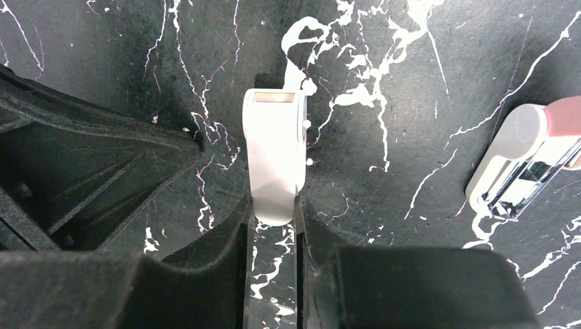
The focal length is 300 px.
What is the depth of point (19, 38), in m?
0.149
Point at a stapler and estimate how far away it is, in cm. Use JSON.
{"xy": [535, 147], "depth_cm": 12.2}
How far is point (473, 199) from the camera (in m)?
0.162
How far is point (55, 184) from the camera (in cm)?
11.1
